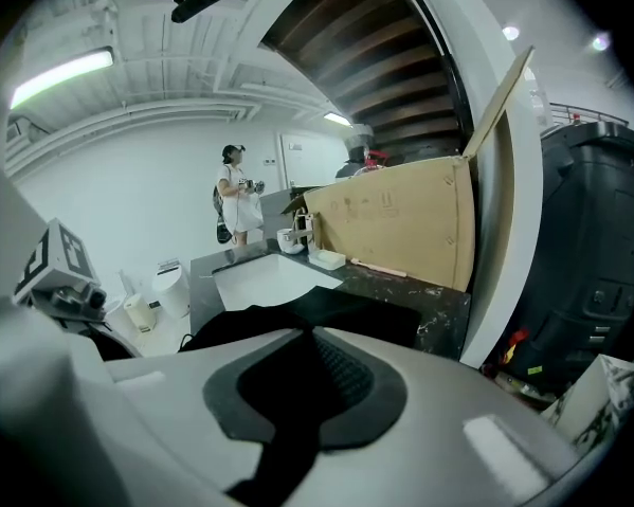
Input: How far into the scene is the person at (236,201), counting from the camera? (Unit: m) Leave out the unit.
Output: 1.75
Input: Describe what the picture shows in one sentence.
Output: A fisheye view past a gripper shows a dark table with a cardboard box, a mug and a white sheet, while a person in white clothes and a dark cap stands by a white wall.
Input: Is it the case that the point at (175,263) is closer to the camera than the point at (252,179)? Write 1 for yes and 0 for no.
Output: 1
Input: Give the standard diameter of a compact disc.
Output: 12 cm (120 mm)
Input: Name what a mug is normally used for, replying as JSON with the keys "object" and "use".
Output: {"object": "mug", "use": "holding drinks"}
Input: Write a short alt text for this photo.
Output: Wide-angle view of a dark tabletop with an open cardboard box and a person standing in a white room behind it.
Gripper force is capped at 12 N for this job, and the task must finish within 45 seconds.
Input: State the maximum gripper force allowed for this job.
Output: 12 N
